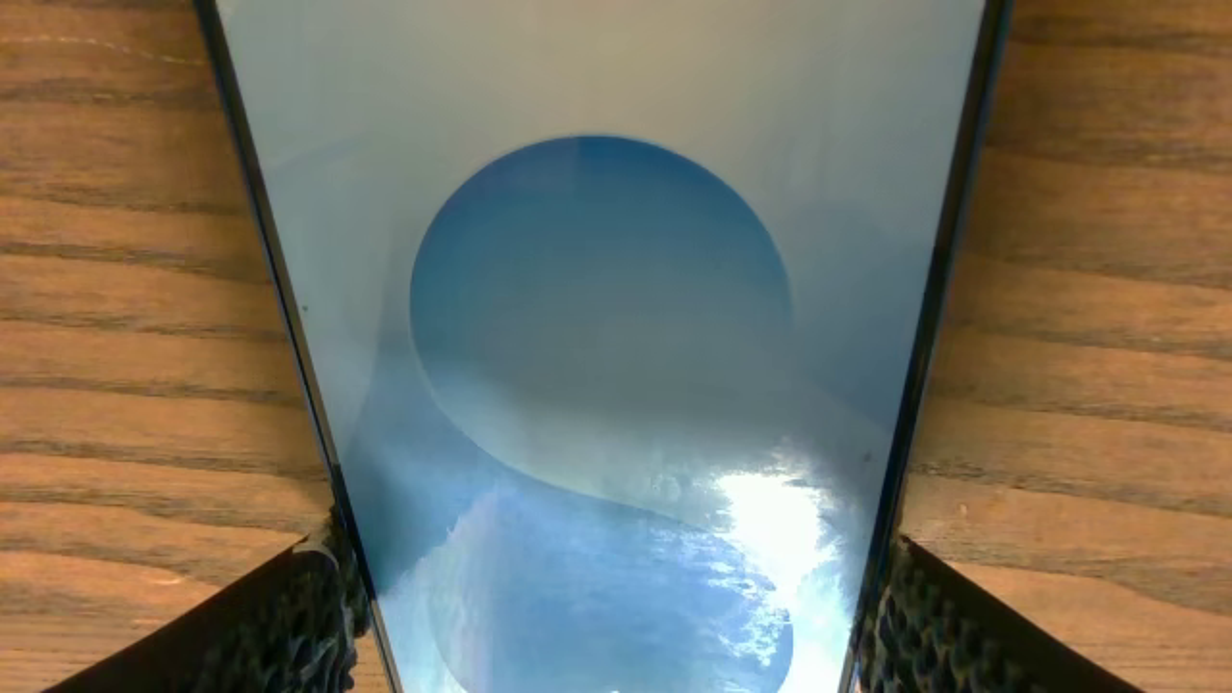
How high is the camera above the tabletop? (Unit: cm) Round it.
The lens's height over the tabletop is 7 cm.
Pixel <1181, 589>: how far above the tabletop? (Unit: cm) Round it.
Pixel <1181, 589> is 0 cm above the tabletop.
